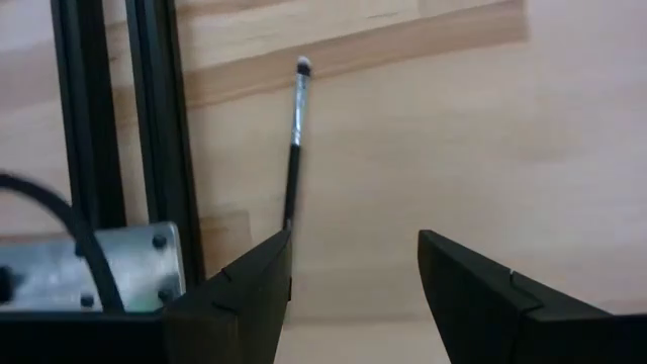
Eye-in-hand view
(1) What is the lateral distance, with direction, from the gripper tips to the thin dark brush at (x=294, y=142)?
Solution: Approximately 0.030 m to the left.
(2) How far ahead of the fingertips is the thin dark brush at (x=294, y=142), measured along the gripper's pointing direction?
Solution: Estimated 0.105 m.
(3) wrist view, how much up or down to line the jaws with the thin dark brush at (x=294, y=142)?
Solution: About 0.011 m up.
